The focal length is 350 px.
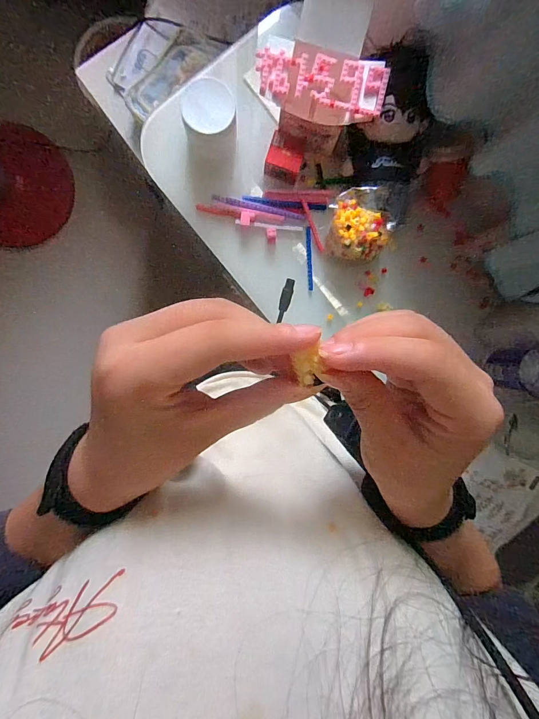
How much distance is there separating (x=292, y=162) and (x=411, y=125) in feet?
0.564

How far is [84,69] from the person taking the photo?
0.689 metres

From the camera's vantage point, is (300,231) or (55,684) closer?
(55,684)

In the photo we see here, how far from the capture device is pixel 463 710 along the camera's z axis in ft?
0.500

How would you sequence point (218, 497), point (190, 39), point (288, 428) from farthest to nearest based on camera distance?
point (190, 39)
point (288, 428)
point (218, 497)

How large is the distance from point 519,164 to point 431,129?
12.5 cm

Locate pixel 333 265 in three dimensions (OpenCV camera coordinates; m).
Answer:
(0.106, -0.155, 0.577)

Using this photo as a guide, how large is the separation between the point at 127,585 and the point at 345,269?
0.525 metres

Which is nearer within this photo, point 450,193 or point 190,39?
point 450,193

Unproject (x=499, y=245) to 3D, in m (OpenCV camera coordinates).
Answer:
(0.341, -0.168, 0.519)

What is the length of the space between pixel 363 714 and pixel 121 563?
12.2 cm

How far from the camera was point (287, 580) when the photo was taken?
0.178 meters

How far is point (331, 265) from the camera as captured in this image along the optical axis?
57.6 cm

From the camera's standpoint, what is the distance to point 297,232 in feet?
1.873

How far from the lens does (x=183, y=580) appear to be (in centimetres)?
16.4

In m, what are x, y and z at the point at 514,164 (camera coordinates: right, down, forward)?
(0.314, -0.250, 0.451)

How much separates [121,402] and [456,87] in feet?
1.806

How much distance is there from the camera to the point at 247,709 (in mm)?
137

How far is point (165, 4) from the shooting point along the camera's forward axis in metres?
0.700

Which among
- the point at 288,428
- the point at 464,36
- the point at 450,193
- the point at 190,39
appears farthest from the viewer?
the point at 190,39

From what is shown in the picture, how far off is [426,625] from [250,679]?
3.63 inches

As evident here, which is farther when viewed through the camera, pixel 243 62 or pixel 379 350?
pixel 243 62

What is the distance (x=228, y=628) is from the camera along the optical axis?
6.11 inches
